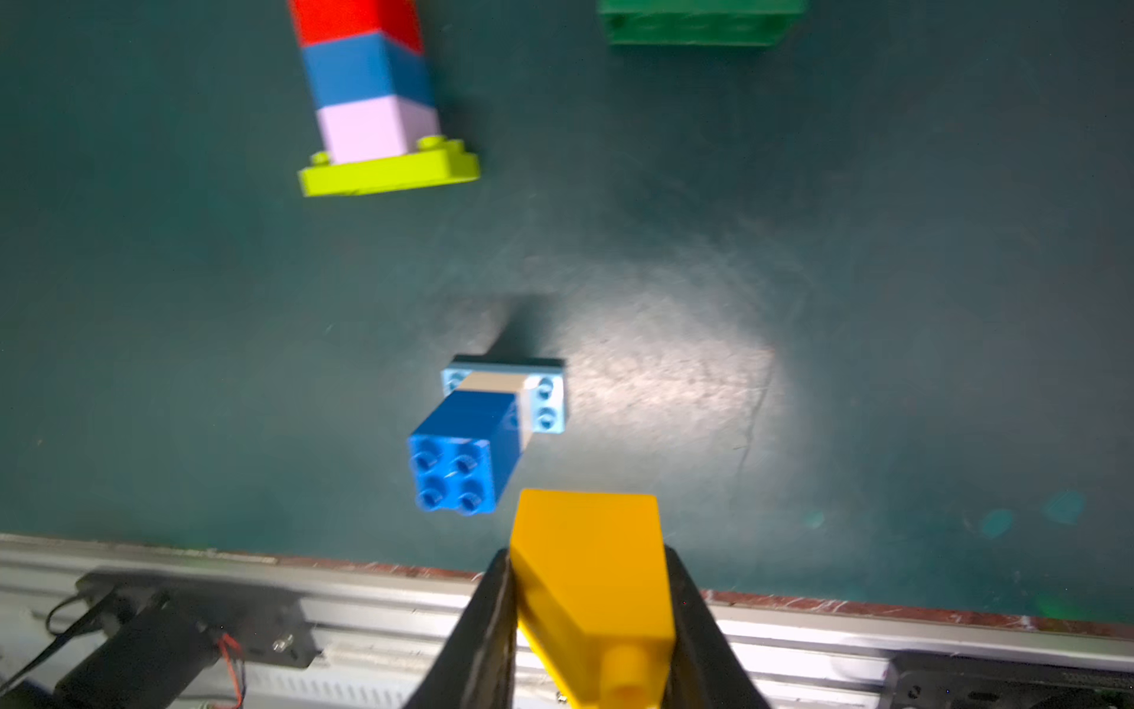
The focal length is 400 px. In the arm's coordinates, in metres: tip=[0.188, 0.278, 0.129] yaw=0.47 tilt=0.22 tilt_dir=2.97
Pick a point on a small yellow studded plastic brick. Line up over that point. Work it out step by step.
Small yellow studded plastic brick: at (591, 584)
Spot straight below the gripper: (578, 575)
Offset right in the picture ≈ 0.005 m
Offset up in the picture ≈ 0.011 m, after correcting for the viewing angle (in raw pixels, the point is below the landing spot)
Picture right, in the arm's axes = (cos(yaw), sin(yaw)) = (cos(0.47), sin(0.47)) = (0.892, 0.453)
Picture up, in the arm's axes = (-sin(yaw), cos(yaw)) = (-0.453, 0.892)
Move = offset right * picture right + offset up * picture up = 0.005 * (0.892, 0.453) + 0.011 * (-0.453, 0.892) = (-0.001, 0.012) m
New position = tip + move = (0.188, 0.278) + (-0.001, 0.012) = (0.187, 0.290) m
Distance to move = sqrt((-0.001)^2 + 0.012^2) = 0.012 m
Lined up before the move (within 0.02 m)? 0.012 < 0.02, so yes
